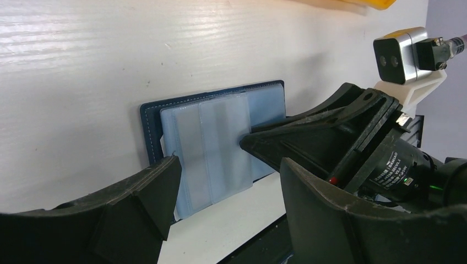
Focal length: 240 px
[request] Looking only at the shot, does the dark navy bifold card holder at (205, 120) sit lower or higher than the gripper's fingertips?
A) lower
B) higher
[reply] B) higher
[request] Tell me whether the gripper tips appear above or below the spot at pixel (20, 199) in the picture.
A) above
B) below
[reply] A) above
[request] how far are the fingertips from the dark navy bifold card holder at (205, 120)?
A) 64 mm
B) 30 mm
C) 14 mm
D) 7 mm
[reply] A) 64 mm
